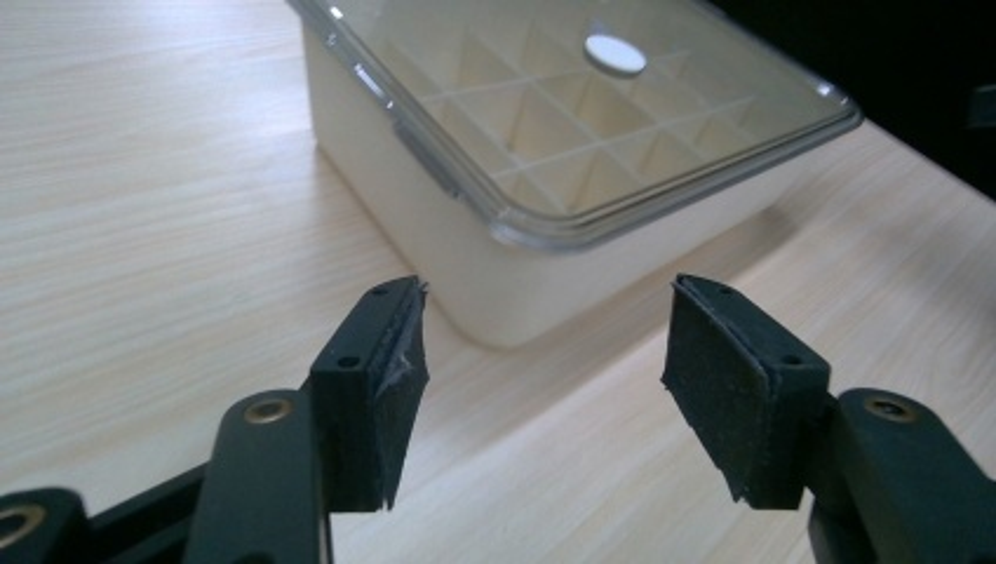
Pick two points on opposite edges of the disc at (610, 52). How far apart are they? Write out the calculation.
Physical span: about 3.4 cm
Opposite edges: (586, 43), (645, 67)
Span in the image = sqrt((645 - 586)^2 + (67 - 43)^2) = 64 px
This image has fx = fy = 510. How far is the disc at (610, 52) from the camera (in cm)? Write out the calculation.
Depth = focal length * physical span / span in the image = 510 * 3.4 / 64 = 27.1 cm
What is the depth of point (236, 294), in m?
0.222
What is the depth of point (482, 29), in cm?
33.2
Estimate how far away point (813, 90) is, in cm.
32.9
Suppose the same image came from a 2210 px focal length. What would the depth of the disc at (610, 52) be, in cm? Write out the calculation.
Depth = focal length * physical span / span in the image = 2210 * 3.4 / 64 = 117.4 cm
